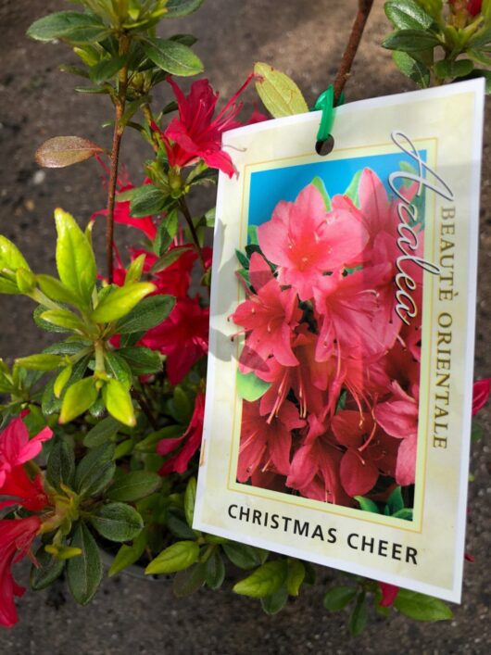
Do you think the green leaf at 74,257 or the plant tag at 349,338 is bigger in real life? the plant tag
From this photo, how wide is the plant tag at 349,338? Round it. 7cm
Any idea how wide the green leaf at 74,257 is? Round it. 1cm
